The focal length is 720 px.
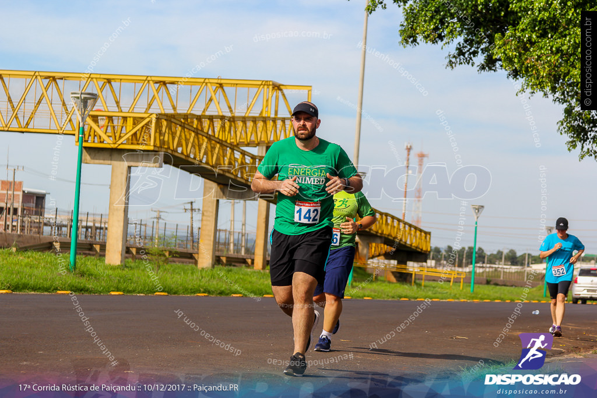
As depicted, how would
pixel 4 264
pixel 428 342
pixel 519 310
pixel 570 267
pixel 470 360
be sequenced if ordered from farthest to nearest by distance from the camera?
pixel 519 310 > pixel 4 264 > pixel 570 267 > pixel 428 342 > pixel 470 360

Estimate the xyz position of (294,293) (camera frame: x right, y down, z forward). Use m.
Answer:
(-0.03, 0.81, 6.11)

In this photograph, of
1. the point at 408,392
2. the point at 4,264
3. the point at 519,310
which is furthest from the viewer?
the point at 519,310

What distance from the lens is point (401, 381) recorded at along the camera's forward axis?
239 inches

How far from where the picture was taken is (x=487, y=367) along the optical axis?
24.3 ft

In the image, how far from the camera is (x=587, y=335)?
12547mm

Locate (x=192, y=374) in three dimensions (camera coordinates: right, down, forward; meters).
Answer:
(-0.87, 1.44, 5.84)

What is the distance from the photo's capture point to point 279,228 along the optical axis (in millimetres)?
6223

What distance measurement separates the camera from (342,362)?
711cm

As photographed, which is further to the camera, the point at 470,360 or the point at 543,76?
the point at 543,76

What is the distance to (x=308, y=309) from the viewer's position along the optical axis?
6016 millimetres

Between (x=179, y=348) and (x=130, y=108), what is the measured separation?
28946 millimetres

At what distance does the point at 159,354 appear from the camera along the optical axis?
6969 millimetres

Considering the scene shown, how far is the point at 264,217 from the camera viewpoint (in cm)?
3478

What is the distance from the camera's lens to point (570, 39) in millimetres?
12828

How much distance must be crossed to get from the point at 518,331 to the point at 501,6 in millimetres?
6776

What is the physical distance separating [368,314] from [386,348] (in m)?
5.55

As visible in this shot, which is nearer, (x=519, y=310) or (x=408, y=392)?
(x=408, y=392)

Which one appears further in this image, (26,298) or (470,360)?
(26,298)

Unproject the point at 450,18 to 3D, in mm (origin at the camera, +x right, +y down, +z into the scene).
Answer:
(3369, -4009, 15891)

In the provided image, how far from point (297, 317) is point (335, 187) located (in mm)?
1138

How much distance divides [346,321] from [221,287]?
738 centimetres

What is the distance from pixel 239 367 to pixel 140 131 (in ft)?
65.8
